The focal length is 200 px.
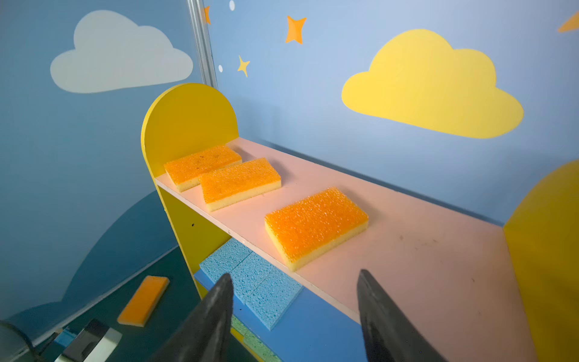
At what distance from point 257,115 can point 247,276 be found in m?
0.399

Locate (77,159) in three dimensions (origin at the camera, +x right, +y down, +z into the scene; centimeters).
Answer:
(-53.8, -1.6, 50.8)

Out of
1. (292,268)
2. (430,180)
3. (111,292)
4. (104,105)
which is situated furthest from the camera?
(111,292)

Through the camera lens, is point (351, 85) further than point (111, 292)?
No

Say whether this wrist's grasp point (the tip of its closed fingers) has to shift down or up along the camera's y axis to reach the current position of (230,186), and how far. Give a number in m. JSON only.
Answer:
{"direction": "up", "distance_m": 0.022}

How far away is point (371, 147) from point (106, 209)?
2.417ft

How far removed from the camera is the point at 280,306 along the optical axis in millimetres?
419

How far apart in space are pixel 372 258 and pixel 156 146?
1.193 feet

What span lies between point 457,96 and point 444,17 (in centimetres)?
10.4

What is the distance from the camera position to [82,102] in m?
0.486

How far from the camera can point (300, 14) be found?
0.398m

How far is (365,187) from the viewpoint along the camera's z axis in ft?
1.100

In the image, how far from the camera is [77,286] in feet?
1.937

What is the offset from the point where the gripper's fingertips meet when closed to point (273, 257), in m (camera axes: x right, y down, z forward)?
(-0.019, 0.046, 0.136)

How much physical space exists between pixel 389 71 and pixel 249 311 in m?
0.508

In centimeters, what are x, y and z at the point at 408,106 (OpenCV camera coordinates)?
(19.6, -9.4, 34.3)

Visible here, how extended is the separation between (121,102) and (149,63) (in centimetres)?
12.3

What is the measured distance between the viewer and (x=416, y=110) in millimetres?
339

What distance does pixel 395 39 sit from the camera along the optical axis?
0.319 m

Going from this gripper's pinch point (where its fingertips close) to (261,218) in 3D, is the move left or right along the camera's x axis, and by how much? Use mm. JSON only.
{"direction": "left", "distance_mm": 40}

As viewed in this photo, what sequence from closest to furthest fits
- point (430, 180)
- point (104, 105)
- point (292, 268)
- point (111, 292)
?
1. point (292, 268)
2. point (430, 180)
3. point (104, 105)
4. point (111, 292)

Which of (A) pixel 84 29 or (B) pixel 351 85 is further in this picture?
(A) pixel 84 29

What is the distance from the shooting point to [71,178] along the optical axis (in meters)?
0.510

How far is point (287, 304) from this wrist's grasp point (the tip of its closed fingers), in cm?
39.5

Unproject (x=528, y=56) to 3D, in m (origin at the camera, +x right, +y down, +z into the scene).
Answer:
(0.287, -0.124, 0.245)

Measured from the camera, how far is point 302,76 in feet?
1.467
